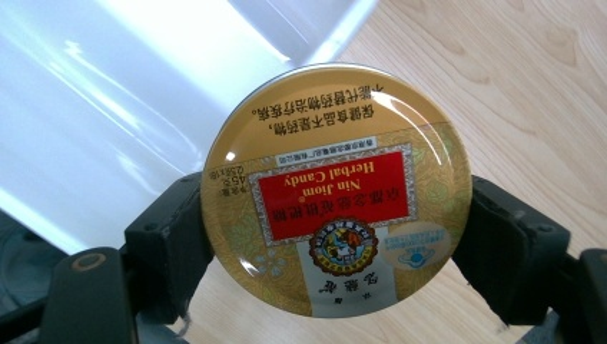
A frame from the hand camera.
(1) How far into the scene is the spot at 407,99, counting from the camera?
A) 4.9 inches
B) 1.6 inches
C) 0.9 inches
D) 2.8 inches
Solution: D
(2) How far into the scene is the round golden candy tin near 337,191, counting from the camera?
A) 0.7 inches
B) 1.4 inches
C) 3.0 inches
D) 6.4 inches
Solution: C
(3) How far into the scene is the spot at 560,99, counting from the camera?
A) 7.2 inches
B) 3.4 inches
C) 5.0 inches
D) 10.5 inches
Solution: D
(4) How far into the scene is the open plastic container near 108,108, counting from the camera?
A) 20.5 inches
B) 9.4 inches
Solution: B
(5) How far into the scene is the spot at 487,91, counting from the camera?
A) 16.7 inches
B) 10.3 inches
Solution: B
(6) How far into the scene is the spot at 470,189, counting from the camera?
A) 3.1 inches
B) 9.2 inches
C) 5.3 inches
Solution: A
